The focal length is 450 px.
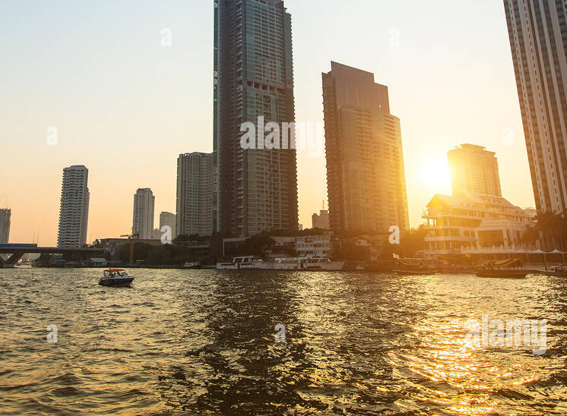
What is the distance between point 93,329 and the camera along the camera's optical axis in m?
34.4

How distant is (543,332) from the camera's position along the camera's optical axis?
3076 cm

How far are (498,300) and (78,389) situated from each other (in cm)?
4575

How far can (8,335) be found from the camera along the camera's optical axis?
31.7 m

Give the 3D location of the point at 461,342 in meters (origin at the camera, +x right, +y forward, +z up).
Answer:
(10.71, 27.64, -8.05)

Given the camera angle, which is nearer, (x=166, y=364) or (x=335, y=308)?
(x=166, y=364)

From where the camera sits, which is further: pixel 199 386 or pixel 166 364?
pixel 166 364

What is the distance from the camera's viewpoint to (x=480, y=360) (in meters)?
23.1

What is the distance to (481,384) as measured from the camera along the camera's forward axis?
750 inches

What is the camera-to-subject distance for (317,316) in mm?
40879

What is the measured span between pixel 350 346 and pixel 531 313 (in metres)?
22.0

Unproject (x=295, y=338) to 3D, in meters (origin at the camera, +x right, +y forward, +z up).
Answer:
(0.76, 30.21, -8.53)

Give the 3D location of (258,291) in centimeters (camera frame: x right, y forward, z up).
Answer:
(-409, 7235, -1312)

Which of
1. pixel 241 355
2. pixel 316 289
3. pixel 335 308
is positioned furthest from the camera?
pixel 316 289

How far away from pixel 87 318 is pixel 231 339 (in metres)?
18.2

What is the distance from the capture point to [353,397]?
17.5 meters

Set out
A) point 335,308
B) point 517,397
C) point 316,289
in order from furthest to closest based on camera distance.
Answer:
point 316,289, point 335,308, point 517,397

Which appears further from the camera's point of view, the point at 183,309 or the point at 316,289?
the point at 316,289

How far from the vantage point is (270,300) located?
5617 centimetres

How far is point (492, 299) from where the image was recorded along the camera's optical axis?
2077 inches

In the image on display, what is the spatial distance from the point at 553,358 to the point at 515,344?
3687mm

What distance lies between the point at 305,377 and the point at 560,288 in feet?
196

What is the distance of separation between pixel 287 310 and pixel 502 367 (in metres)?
26.7
